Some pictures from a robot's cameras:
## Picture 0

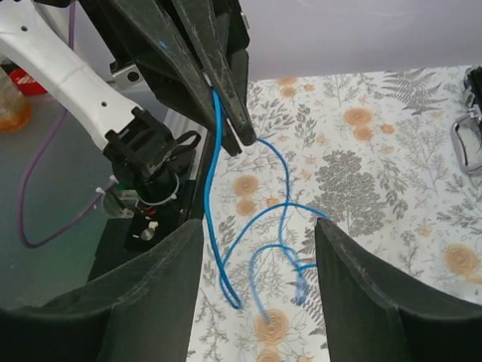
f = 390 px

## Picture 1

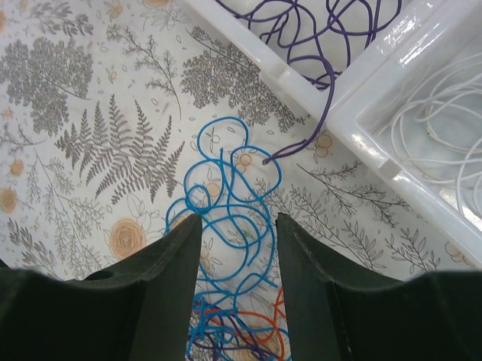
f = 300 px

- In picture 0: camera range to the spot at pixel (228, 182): 604 millimeters
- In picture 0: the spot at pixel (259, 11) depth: 694 millimeters
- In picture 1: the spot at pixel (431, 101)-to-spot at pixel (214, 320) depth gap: 55 millimeters
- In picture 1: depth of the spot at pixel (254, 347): 224 millimeters
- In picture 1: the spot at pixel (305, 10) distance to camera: 216 millimeters
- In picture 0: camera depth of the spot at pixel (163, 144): 519 millimeters
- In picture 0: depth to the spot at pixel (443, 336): 45 millimeters
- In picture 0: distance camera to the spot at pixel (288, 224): 533 millimeters
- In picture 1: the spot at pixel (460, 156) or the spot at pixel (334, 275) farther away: The spot at pixel (460, 156)
